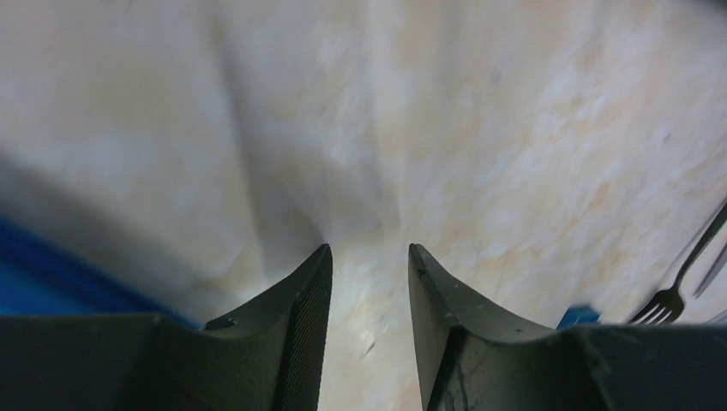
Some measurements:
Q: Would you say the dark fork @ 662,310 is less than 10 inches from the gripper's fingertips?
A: No
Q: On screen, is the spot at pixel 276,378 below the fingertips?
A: Yes
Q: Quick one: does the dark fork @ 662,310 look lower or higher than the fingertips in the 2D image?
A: Lower
